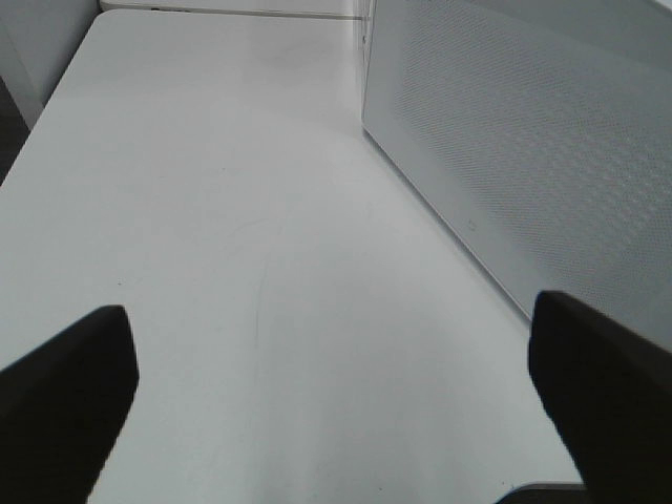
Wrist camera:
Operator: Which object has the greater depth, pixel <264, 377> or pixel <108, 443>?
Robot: Pixel <264, 377>.
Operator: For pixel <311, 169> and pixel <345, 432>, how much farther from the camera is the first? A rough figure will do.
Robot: 159 mm.
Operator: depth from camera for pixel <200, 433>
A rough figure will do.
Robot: 352 mm.
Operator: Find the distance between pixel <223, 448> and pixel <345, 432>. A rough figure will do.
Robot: 83 mm.
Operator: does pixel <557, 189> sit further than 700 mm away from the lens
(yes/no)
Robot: No.
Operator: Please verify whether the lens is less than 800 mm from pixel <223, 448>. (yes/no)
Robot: Yes.
